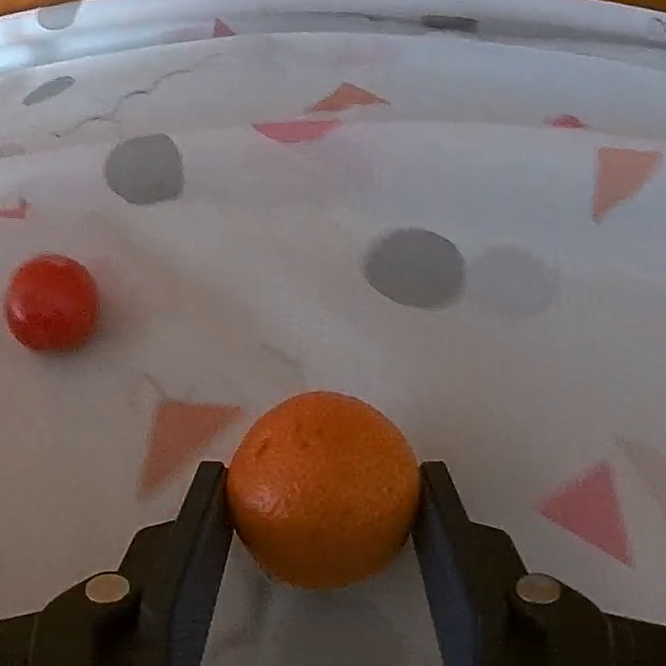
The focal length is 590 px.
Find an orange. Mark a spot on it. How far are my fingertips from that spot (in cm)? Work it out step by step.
Where the fingertips would meet: pixel (324, 480), depth ≈ 12.9 cm
Orange: pixel (320, 474), depth ≈ 9.8 cm
Ahead = object depth - fingertip depth = 9.8 - 12.9 = -3.1 cm
Right of the fingertips ≈ -0.1 cm
Down from the fingertips ≈ -1.0 cm
Total distance = √(ahead² + right² + down²) = √((-3.1)² + (-0.1)² + (-1.0)²) = 3.3 cm
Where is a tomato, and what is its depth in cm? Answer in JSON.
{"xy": [49, 298], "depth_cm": 15.1}
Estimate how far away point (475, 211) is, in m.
0.18
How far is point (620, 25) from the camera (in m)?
0.25
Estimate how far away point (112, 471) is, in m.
0.14
